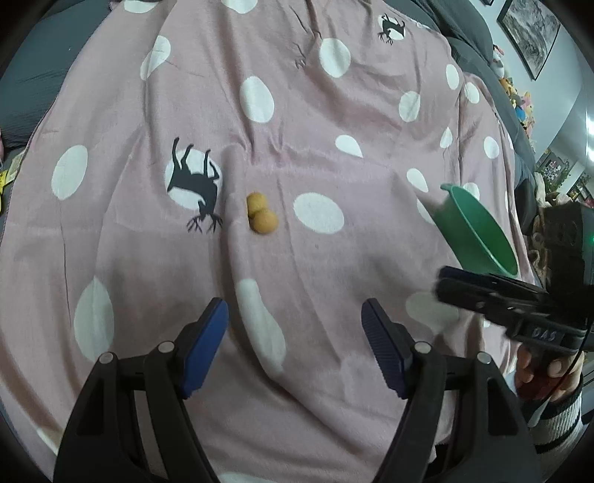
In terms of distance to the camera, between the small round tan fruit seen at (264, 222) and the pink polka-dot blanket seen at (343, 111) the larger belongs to the pink polka-dot blanket.
